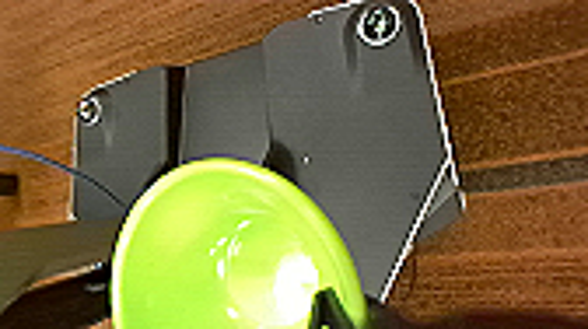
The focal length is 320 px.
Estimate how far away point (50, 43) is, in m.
0.91
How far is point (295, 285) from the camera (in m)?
0.15
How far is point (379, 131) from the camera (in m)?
0.41
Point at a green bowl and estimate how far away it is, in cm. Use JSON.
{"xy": [232, 250], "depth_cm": 16.0}
